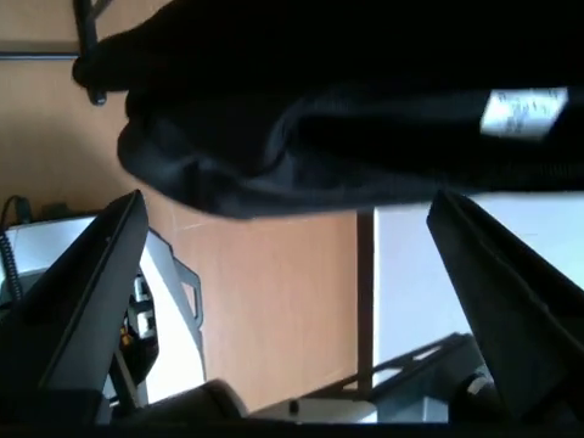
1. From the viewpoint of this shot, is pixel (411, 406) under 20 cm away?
No.
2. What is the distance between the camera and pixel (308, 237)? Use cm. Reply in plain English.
Pixel (308, 237) sits 152.1 cm from the camera.
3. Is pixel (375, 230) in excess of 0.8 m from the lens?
Yes.
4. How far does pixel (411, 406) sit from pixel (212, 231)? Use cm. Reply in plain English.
Measured in 3D, the distance from pixel (212, 231) to pixel (411, 406) is 93.0 cm.
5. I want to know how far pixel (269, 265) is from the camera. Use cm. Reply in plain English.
Along the camera's viewing axis, pixel (269, 265) is 142.9 cm out.
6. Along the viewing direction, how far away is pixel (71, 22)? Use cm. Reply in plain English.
The camera sees pixel (71, 22) at a depth of 92.7 cm.
